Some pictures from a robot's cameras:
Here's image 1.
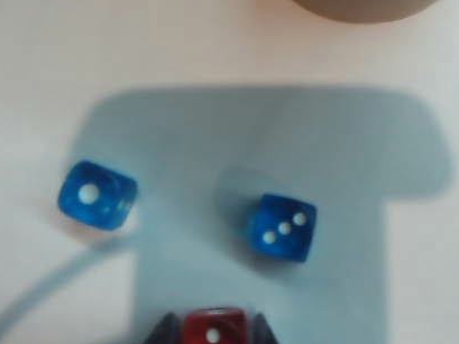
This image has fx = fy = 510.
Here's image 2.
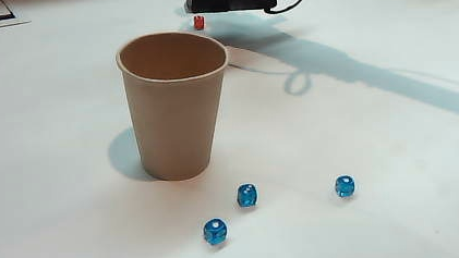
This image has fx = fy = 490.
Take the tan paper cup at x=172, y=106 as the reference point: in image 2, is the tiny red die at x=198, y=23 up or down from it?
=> up
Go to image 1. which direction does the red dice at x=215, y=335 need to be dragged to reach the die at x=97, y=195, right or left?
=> left
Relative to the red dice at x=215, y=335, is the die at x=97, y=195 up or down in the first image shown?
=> up
